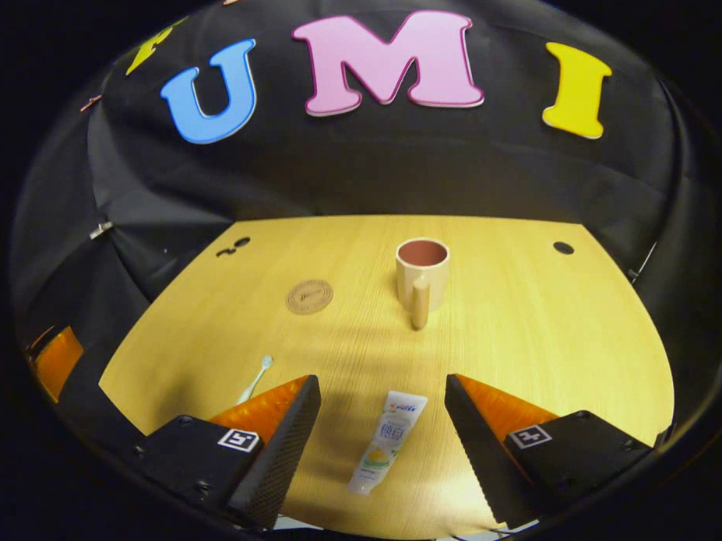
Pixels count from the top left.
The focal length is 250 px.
### If the image were displayed upside down on a monitor, which of the cup or the toothpaste would a viewer see further down the screen?
the cup

### With equal real widths, which would appear narrower in the image: the cup or the toothpaste?
the cup

### With a depth crop keeping only points closer than some threshold, which of the toothpaste or the cup could be kept while the other is removed?
the toothpaste

